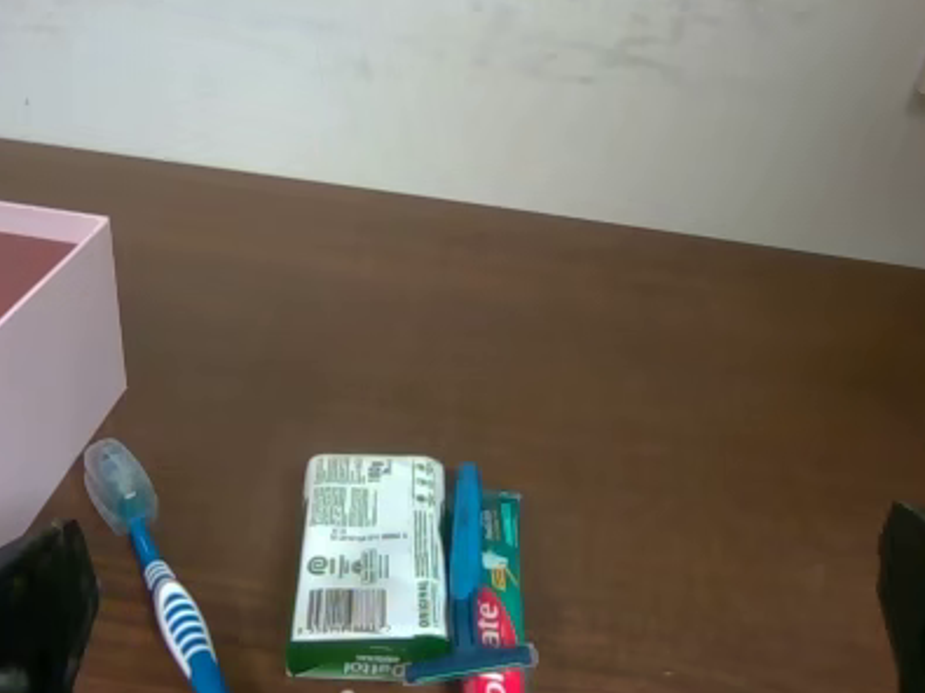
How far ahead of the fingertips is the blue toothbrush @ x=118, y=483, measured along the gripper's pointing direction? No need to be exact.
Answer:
Close to 0.16 m.
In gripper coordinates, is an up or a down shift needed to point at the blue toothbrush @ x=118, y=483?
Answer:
Move the gripper down.
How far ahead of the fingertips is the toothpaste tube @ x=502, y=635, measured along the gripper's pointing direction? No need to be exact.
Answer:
Close to 0.11 m.
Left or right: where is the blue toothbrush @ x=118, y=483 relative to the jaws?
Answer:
Hmm, left.
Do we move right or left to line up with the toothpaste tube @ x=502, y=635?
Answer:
Looks like right.
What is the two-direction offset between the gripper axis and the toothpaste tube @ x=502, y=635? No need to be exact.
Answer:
Move the gripper 0.01 m right and 0.14 m down.
